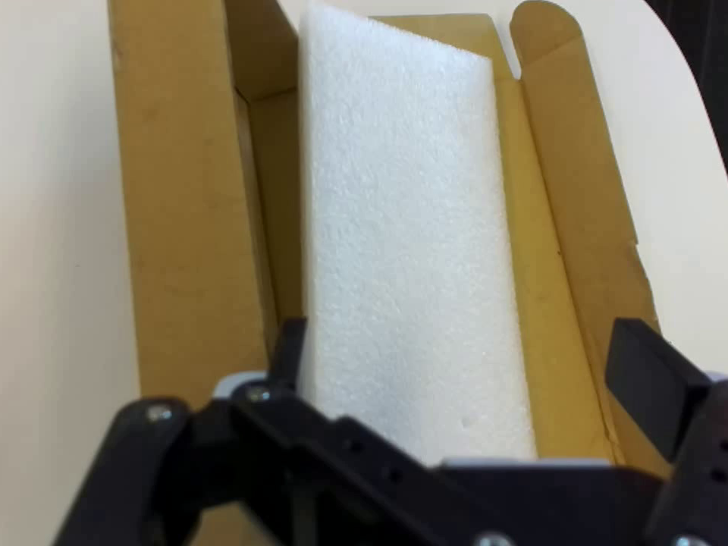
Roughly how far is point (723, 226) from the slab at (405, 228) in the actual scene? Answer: Best guess: 23.2 centimeters.
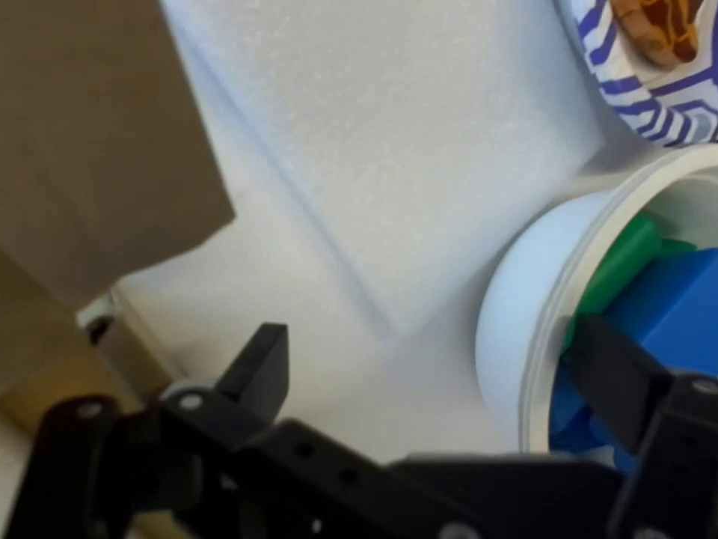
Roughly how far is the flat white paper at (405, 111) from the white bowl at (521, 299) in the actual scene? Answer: Best guess: 7.6 centimeters.
